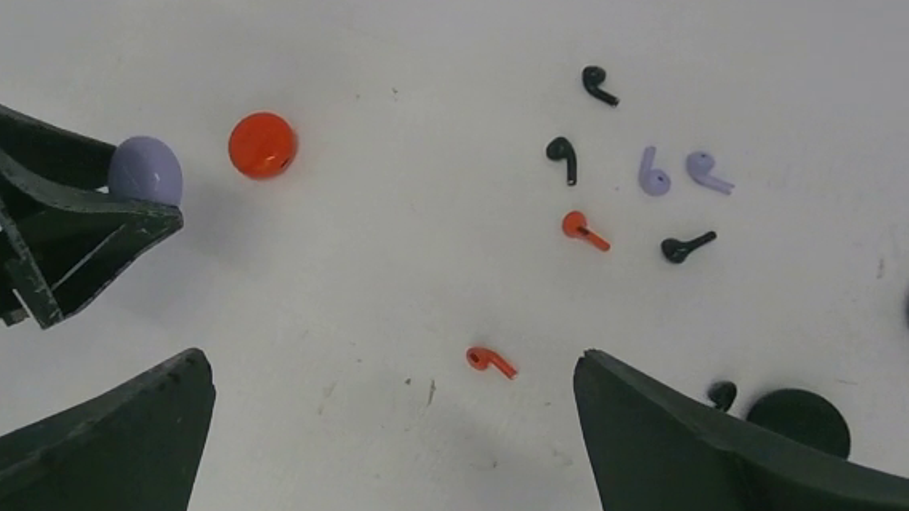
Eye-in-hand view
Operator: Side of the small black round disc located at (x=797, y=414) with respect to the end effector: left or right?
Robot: right
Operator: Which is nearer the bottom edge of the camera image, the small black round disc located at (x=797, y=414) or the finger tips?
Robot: the small black round disc located at (x=797, y=414)
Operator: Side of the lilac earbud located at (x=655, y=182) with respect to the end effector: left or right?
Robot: right
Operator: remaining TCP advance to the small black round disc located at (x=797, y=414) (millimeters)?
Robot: around 72 mm
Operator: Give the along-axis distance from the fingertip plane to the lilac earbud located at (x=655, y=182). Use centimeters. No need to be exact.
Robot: around 21 cm
